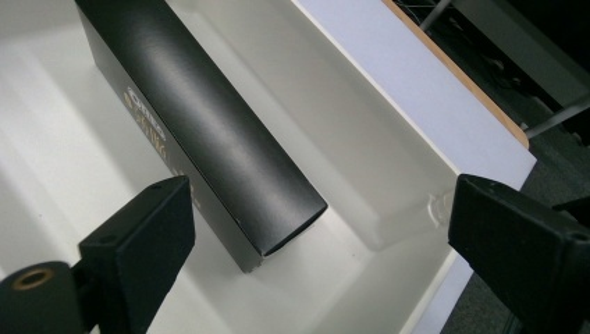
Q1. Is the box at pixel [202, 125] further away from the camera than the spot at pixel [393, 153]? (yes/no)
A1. no

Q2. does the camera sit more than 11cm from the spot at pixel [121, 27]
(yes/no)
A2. yes

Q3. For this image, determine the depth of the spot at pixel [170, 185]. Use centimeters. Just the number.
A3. 8.5

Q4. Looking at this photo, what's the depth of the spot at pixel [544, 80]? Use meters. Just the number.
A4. 1.436

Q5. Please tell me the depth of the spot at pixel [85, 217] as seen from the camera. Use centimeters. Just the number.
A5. 17.7

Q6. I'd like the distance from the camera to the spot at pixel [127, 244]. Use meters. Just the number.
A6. 0.061

